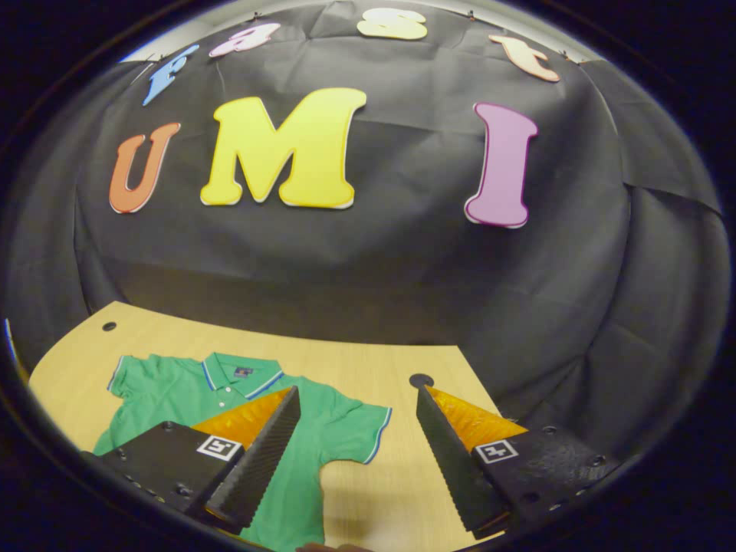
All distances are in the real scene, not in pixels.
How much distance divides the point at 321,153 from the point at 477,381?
64.8 cm

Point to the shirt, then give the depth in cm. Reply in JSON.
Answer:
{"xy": [175, 399], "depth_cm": 28.6}

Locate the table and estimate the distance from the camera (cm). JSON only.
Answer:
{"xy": [361, 368], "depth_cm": 50.9}

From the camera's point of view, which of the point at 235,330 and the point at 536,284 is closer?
the point at 536,284

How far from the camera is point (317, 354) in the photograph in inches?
21.17

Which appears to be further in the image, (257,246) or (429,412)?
(257,246)

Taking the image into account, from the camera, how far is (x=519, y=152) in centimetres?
38.5

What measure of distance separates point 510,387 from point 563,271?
1.310 feet

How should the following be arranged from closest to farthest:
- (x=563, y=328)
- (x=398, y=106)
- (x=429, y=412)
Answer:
(x=429, y=412), (x=398, y=106), (x=563, y=328)

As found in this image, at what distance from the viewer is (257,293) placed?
1.726ft

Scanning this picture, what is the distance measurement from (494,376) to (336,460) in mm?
509

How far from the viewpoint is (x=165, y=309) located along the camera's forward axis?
1.768 ft

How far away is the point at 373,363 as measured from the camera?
20.88 inches

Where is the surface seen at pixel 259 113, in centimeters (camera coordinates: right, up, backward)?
(-23.2, 40.7, -37.7)

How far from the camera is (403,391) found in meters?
0.443

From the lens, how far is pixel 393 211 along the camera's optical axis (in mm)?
461

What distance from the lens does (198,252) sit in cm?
47.7

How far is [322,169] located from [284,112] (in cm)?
18.8

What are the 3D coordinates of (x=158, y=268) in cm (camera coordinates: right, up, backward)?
(-57.1, 2.9, -48.2)
